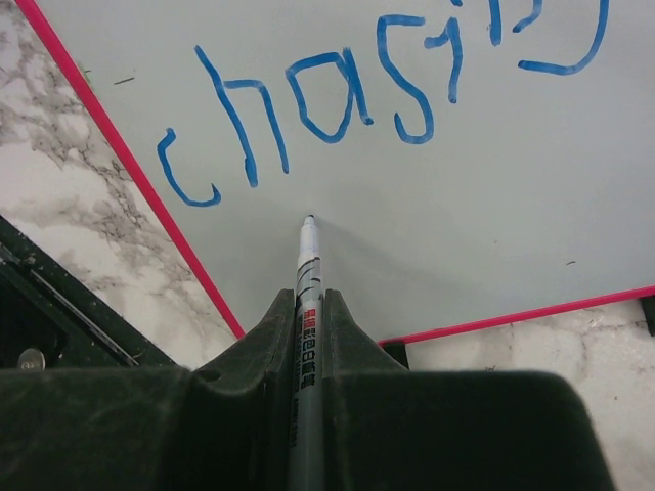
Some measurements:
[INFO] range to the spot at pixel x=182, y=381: 35 millimetres
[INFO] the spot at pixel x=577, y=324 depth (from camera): 238 millimetres
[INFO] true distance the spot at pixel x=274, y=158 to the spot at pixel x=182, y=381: 154 millimetres
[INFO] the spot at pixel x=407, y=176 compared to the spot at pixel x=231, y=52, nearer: the spot at pixel x=231, y=52
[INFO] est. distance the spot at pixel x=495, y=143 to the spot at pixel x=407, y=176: 41 millimetres
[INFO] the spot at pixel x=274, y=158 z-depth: 180 millimetres
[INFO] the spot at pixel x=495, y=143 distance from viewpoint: 177 millimetres
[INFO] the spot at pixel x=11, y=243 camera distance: 386 millimetres
